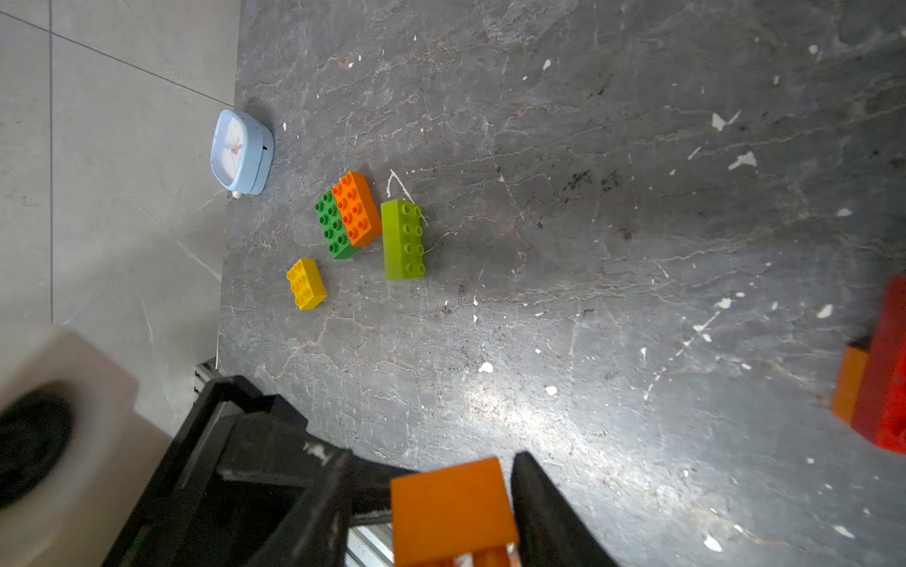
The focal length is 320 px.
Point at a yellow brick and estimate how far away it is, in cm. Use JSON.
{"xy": [306, 283], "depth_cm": 36.0}
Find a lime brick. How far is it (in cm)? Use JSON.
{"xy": [403, 241], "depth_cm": 27.1}
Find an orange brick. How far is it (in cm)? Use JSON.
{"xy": [453, 505], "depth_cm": 8.0}
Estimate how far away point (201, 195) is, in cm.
54.2
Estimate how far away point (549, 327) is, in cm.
23.2
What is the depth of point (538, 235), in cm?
23.4
